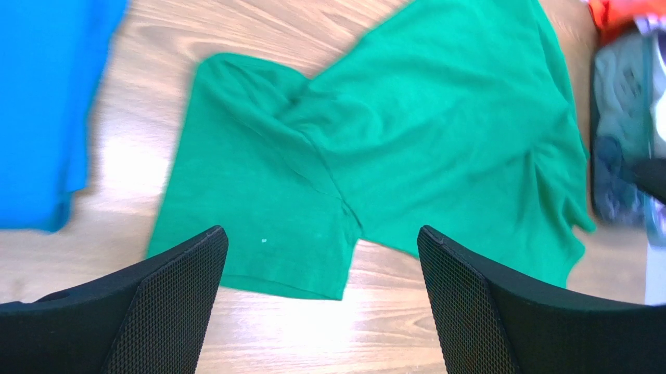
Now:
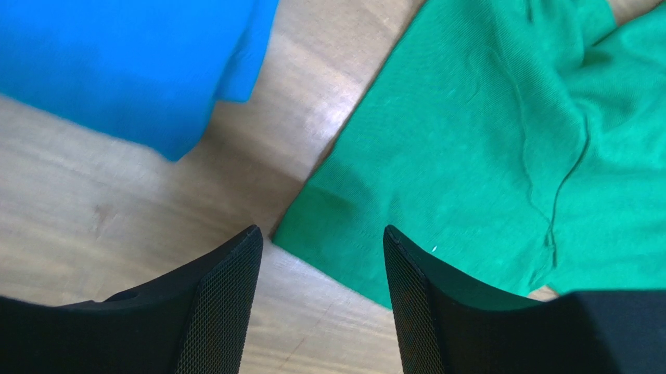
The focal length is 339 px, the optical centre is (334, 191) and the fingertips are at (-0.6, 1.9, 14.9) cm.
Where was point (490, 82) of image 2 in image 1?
[244, 133]
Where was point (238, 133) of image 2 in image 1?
[94, 211]
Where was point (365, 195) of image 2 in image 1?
[197, 221]
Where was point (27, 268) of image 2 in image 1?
out of view
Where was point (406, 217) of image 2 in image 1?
[233, 226]
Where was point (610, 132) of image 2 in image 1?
[334, 135]
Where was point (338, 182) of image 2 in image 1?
[175, 219]
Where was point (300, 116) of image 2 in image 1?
[132, 188]
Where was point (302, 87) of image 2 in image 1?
[127, 172]
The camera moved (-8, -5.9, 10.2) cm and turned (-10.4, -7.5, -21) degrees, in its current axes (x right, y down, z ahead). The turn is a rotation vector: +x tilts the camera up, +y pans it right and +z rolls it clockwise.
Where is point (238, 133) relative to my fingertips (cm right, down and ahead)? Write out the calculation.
Same point in image 1: (94, 211)
Lens distortion: small
Corrected for the turn = (94, 211) rotated by (10.4, 7.5, 21) degrees = (168, 76)
Parallax in x = 168 - 238 = -70 px
Pixels from centre = 168 - 334 = -166 px
Depth = (focal length * move right - pixels from centre * move ahead) / parallax = (339 * (-8) - (-166) * 10.2) / (-70) = (-2712 - (-1693.2)) / (-70) = -1018.8 / (-70) = 14.6 cm
Right of the camera = (x - centre x) * depth / focal length = (238 - 334) * 14.6 / 339 = -4.1 cm
Down from the camera = (y - centre y) * depth / focal length = (133 - 191) * 14.6 / 339 = -2.5 cm
Offset = (right, down, depth) - fingertips = (-4.1, -2.5, 14.6) - (-0.6, 1.9, 14.9) = (-3.5, -4.4, -0.3) cm
Between the fingers? no
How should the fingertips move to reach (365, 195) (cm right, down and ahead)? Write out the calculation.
Same point in image 1: (197, 221)
Lens distortion: small
Corrected for the turn = (197, 221) rotated by (10.4, 7.5, 21) degrees = (254, 119)
Parallax in x = 254 - 365 = -111 px
Pixels from centre = 254 - 334 = -80 px
Depth = (focal length * move right - pixels from centre * move ahead) / parallax = (339 * (-8) - (-80) * 10.2) / (-111) = (-2712 - (-816)) / (-111) = -1896 / (-111) = 17.1 cm
Right of the camera = (x - centre x) * depth / focal length = (365 - 334) * 17.1 / 339 = 1.6 cm
Down from the camera = (y - centre y) * depth / focal length = (195 - 191) * 17.1 / 339 = 0.2 cm
Offset = (right, down, depth) - fingertips = (1.6, 0.2, 17.1) - (-0.6, 1.9, 14.9) = (2.2, -1.7, 2.2) cm
Between the fingers? no
